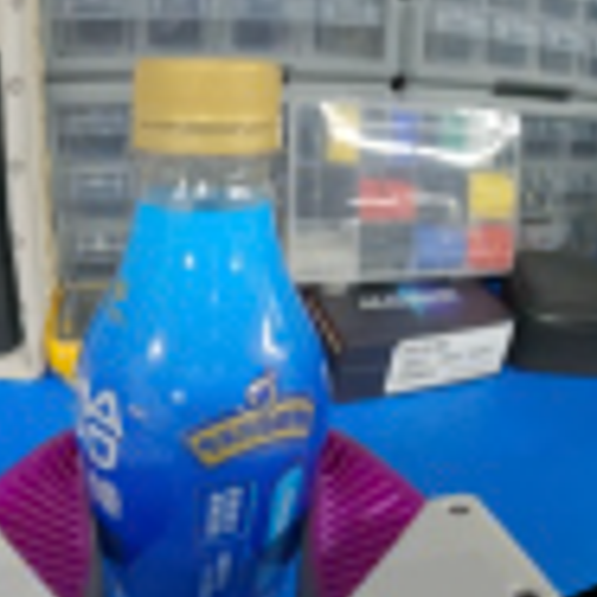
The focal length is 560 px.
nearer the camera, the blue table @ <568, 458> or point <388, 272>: The blue table @ <568, 458>
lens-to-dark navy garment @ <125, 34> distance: Not in frame
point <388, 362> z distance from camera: 38.5 cm
